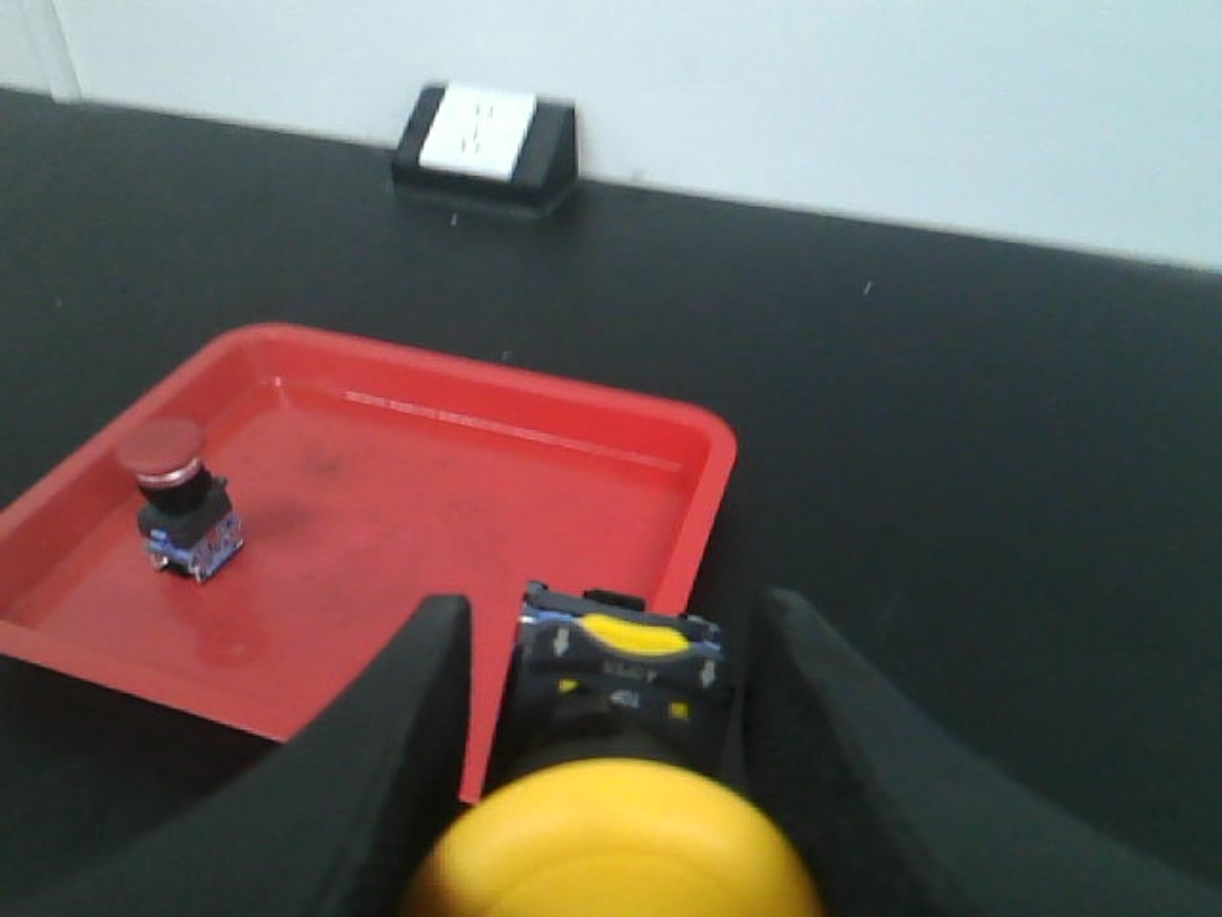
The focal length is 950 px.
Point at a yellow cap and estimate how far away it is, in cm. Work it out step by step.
Position in the image: (604, 835)
Endpoints: (443, 837), (783, 837)
Apparent size = 783 - 443 = 340 px
Actual size: about 3.1 cm
Distance = focal length * actual size / apparent size = 950 * 3.1 / 340 = 8.7 cm
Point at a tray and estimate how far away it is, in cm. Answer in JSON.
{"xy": [396, 472], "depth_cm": 54.0}
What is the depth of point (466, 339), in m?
0.66
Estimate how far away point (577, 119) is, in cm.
85.6
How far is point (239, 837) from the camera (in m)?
0.07
